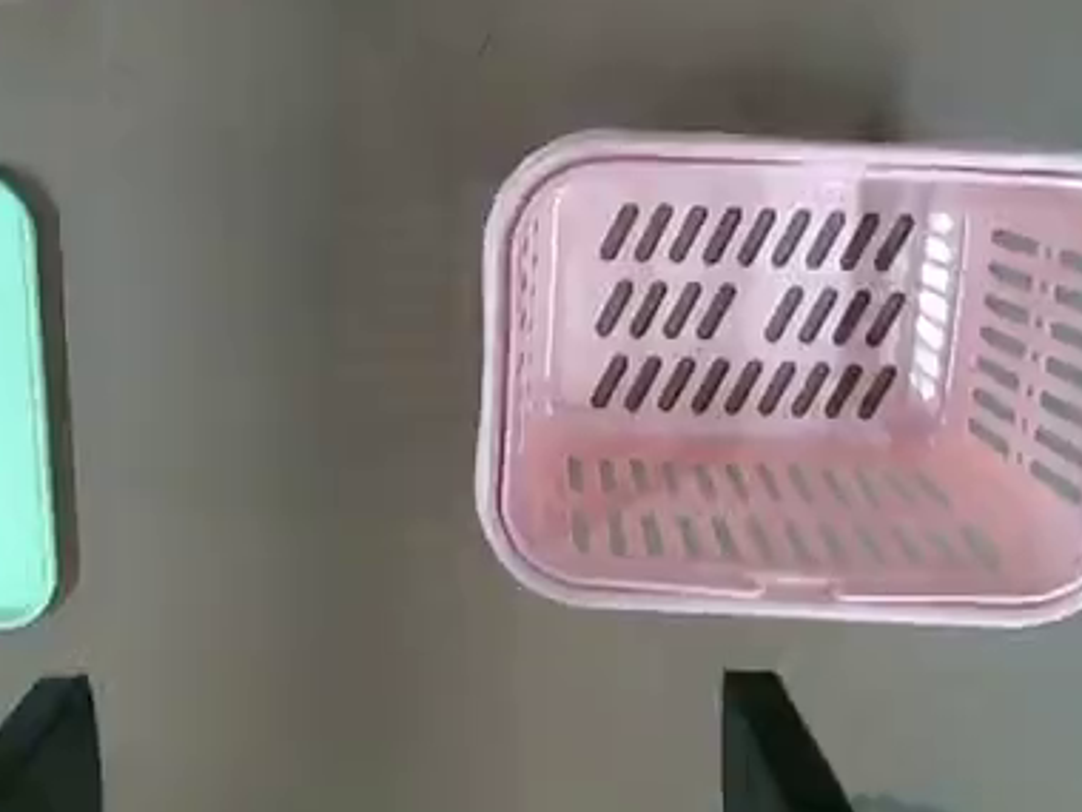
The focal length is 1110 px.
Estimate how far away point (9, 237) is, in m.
0.603
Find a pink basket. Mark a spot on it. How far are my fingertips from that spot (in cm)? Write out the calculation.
Where the fingertips would meet: pixel (418, 682), depth ≈ 15.6 cm
Pink basket: pixel (807, 383), depth ≈ 59.6 cm
Ahead = object depth - fingertip depth = 59.6 - 15.6 = 44.0 cm
Right of the fingertips ≈ 18.6 cm
Down from the fingertips ≈ -0.7 cm
Straight-line distance = √(ahead² + right² + down²) = √(44.0² + 18.6² + (-0.7)²) = 47.8 cm
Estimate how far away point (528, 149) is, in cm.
58.2
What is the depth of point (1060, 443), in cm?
49.6
